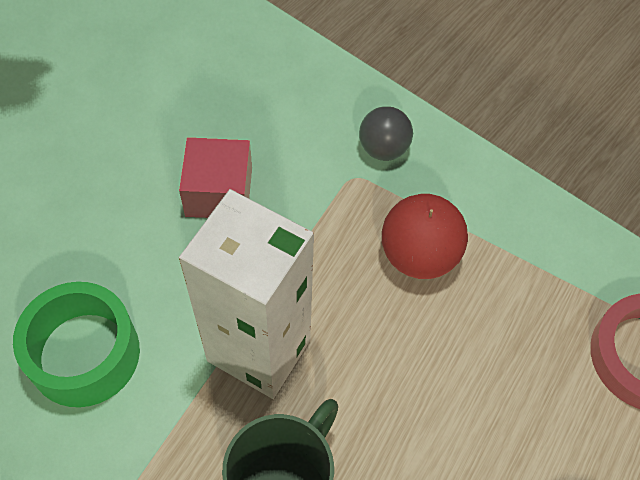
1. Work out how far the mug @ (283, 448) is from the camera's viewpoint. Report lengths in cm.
Approx. 69.2 centimeters.
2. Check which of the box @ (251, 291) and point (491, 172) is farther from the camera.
Point (491, 172).
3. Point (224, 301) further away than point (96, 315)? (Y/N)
N.
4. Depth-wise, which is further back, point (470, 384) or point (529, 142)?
Point (529, 142).
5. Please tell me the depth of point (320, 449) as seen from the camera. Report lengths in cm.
Approx. 63.1 centimeters.
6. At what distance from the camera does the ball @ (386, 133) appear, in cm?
Approx. 80.8 centimeters.
